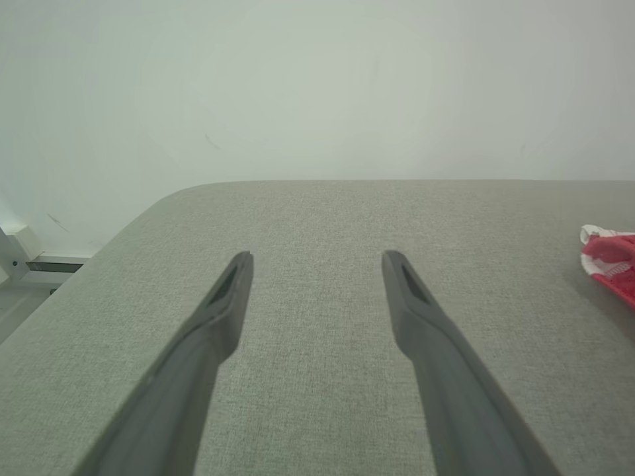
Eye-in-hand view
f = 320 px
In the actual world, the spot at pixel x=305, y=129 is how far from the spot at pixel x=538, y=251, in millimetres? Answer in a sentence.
The Euclidean distance from the spot at pixel x=305, y=129 to the spot at pixel x=538, y=251 measures 466 mm.
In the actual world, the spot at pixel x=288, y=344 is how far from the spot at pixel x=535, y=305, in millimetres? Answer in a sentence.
The Euclidean distance from the spot at pixel x=288, y=344 to the spot at pixel x=535, y=305 measures 192 mm.
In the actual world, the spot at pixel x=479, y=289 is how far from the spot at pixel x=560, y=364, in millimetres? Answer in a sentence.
The Euclidean distance from the spot at pixel x=479, y=289 to the spot at pixel x=560, y=364 measures 75 mm.
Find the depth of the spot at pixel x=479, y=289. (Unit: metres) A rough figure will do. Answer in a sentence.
The range from the camera to the spot at pixel x=479, y=289 is 0.26 m.
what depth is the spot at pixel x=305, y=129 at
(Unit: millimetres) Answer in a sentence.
In camera coordinates, the spot at pixel x=305, y=129 has a depth of 635 mm.
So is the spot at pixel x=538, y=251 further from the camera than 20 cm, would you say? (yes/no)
Yes
